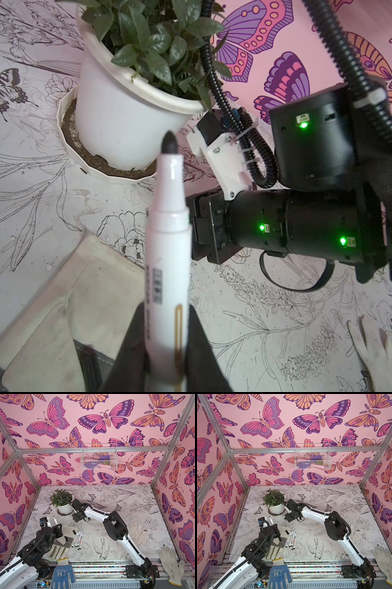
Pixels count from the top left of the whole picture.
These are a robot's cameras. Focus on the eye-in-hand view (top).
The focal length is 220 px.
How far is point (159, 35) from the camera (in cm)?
17.3
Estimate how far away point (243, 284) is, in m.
0.331
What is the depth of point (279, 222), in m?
0.189
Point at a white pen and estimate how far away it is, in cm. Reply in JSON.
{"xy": [167, 238], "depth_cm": 5.8}
